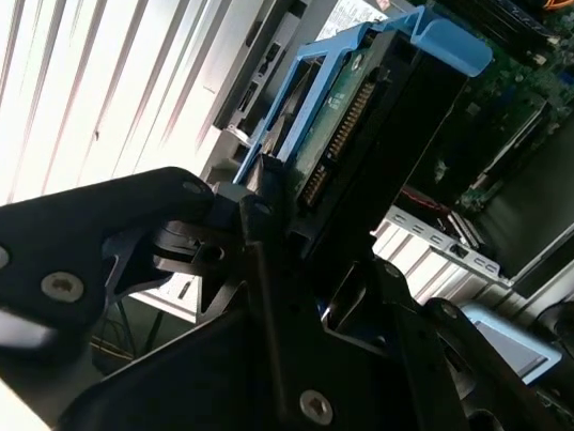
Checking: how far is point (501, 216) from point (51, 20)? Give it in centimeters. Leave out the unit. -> 57.8
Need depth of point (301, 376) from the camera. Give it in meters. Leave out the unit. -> 0.068
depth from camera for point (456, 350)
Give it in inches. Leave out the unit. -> 4.1
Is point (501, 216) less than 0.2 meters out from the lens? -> no
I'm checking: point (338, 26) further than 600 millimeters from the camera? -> no
